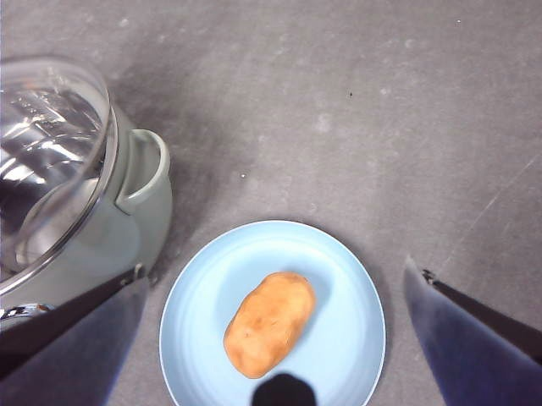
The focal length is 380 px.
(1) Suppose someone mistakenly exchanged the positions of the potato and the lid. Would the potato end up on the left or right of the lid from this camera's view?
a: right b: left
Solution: b
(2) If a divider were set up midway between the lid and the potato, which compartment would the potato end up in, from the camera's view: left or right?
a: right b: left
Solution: a
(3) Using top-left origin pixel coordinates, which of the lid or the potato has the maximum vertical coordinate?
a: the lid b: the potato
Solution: b
